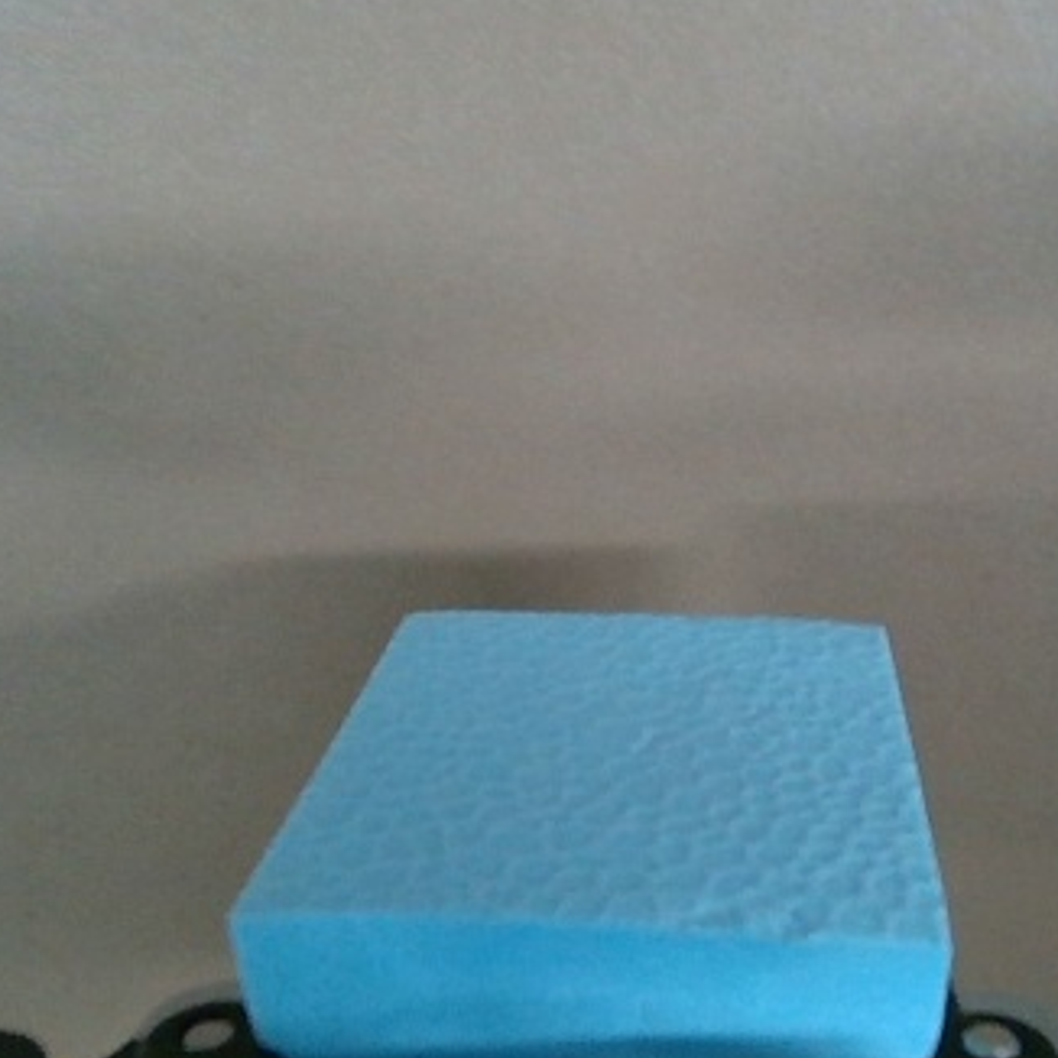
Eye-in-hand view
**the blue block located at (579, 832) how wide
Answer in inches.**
2.3

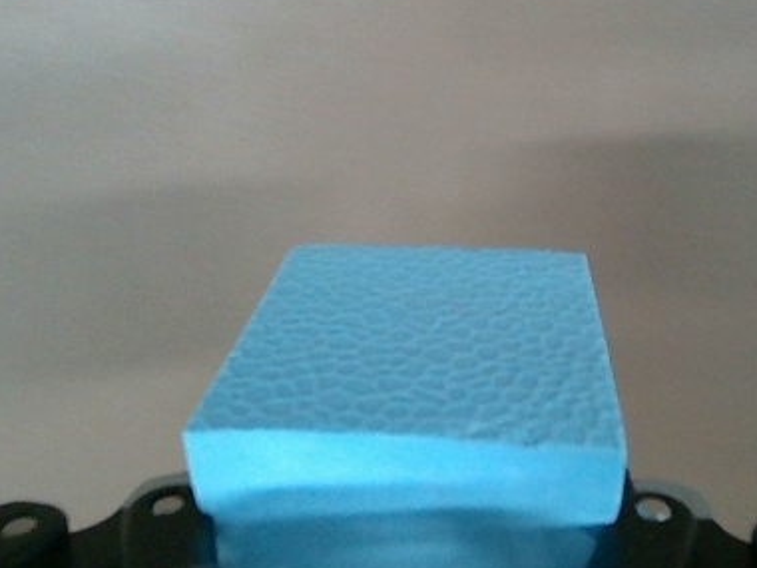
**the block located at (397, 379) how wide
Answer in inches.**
2.3

